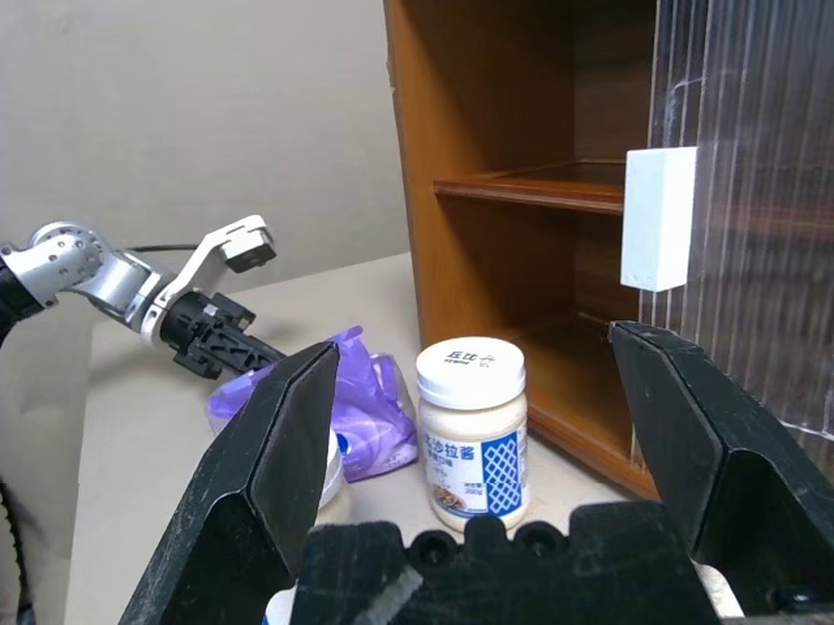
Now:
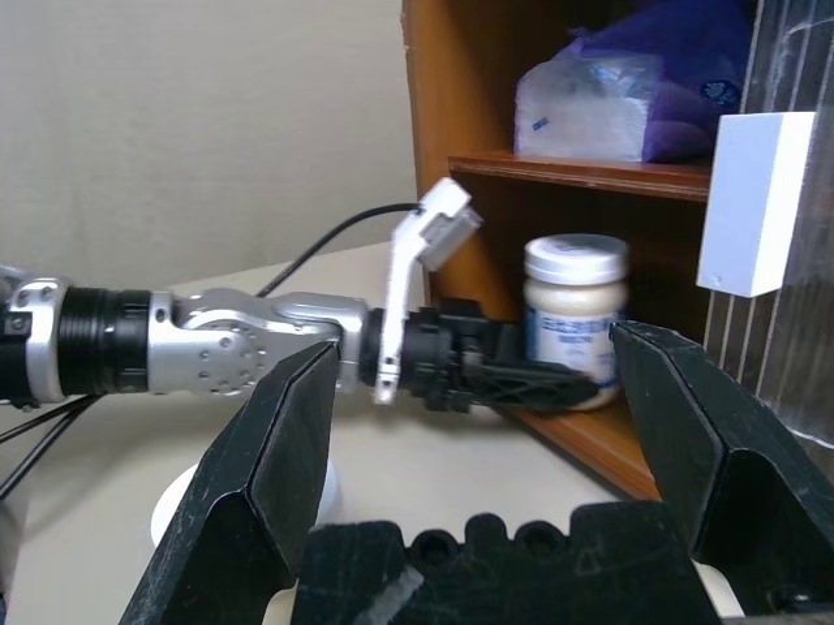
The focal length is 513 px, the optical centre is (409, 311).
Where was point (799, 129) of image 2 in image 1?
[684, 160]
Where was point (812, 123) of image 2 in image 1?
[695, 155]
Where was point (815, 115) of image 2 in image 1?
[696, 149]
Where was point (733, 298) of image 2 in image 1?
[654, 294]
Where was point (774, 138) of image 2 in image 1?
[663, 168]
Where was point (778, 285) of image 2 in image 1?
[683, 282]
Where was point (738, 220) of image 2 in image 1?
[644, 231]
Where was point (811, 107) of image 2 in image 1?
[693, 143]
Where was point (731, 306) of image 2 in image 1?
[654, 301]
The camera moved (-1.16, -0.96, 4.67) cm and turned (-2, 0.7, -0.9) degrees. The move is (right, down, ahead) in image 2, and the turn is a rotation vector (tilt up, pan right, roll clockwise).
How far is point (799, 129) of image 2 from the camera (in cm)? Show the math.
In image 1: (684, 160)
Lens distortion: too large to triangulate
Estimated depth ≈ 15.4 cm
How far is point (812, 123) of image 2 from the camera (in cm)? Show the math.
In image 1: (695, 155)
Lens distortion: too large to triangulate
Estimated depth ≈ 15.6 cm
